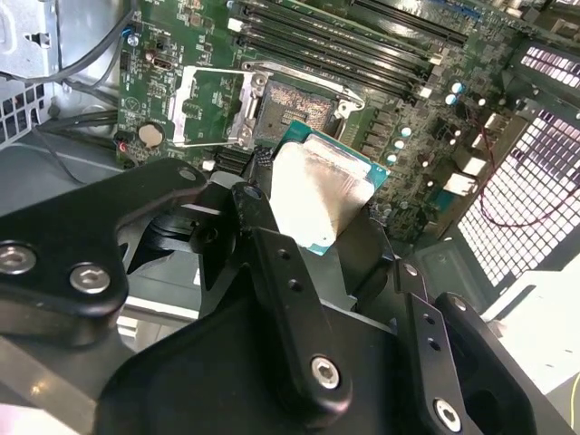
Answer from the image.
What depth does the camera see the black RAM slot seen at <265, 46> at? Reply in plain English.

The camera sees the black RAM slot seen at <265, 46> at a depth of 26.8 centimeters.

